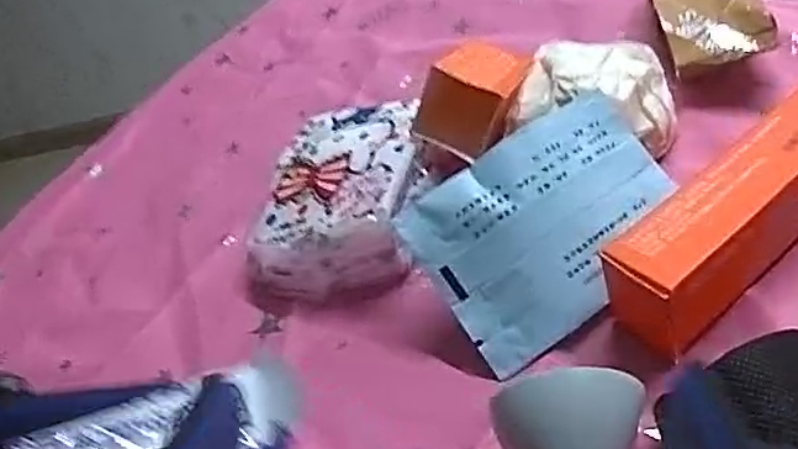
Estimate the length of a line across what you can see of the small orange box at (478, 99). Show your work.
Physical size ≈ 2.7 cm
Edge pixels: (426, 78), (508, 112)
Size in pixels = √((508 − 426)² + (112 − 78)²) = 89 px
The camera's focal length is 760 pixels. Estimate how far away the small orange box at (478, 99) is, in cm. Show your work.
Distance = focal length × physical size ÷ size in pixels = 760 × 2.7 ÷ 89 = 23.1 cm
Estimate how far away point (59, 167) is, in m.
2.089
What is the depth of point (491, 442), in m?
0.173
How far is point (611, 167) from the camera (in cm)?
20.3
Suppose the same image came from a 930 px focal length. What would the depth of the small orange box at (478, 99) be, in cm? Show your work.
Distance = focal length × physical size ÷ size in pixels = 930 × 2.7 ÷ 89 = 28.2 cm
